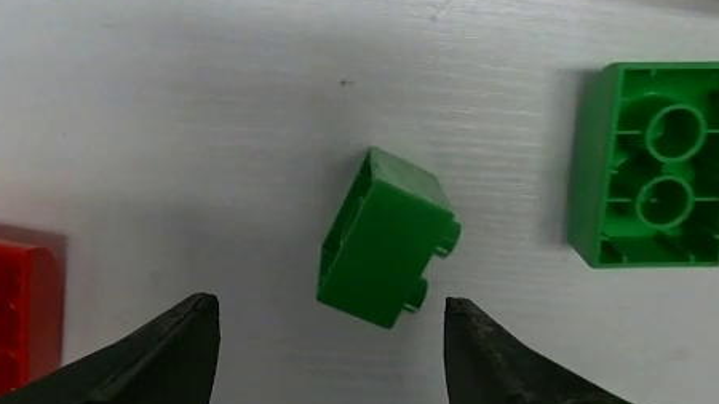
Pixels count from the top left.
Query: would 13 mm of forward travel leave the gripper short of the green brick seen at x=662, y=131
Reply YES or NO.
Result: YES
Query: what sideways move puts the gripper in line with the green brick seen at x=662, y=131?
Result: From here, 7.6 cm right.
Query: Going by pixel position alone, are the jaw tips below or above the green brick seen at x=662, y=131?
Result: The jaw tips appear below the green brick seen at x=662, y=131 in the picture.
